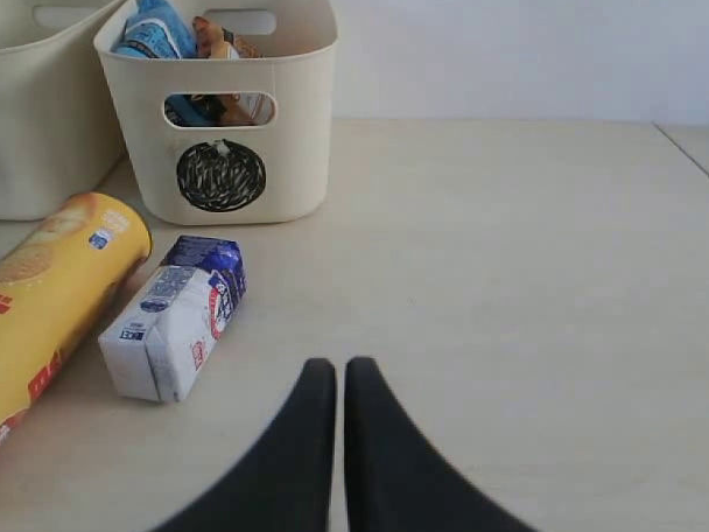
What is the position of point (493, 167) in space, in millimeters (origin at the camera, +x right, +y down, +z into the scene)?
(140, -99, 575)

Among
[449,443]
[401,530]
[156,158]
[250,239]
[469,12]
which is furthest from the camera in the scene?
[469,12]

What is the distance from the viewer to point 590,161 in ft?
1.93

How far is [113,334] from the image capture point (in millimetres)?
312

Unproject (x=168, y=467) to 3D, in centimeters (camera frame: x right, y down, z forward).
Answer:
(-9.6, 10.4, 30.3)

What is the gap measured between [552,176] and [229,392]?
38.2 centimetres

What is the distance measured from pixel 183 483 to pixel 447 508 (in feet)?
0.85

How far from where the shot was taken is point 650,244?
0.47 meters

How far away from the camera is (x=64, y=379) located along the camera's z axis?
346 mm

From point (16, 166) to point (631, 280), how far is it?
473 mm

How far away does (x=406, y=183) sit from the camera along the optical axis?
21.49 inches

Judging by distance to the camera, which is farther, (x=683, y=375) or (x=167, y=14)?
(x=167, y=14)

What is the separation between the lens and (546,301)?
0.41 m

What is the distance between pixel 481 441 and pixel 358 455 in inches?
10.00

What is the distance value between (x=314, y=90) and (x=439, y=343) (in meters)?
0.20

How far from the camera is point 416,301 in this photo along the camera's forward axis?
1.347ft

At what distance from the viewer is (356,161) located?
1.905 ft

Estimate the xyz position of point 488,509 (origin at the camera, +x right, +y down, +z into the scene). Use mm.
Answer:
(16, 28, 69)

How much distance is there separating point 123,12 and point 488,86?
38.1 centimetres

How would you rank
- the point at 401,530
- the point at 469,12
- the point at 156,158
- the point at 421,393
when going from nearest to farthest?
the point at 401,530 < the point at 421,393 < the point at 156,158 < the point at 469,12

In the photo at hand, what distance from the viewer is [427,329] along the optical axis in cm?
38.7

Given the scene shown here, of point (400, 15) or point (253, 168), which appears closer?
point (253, 168)
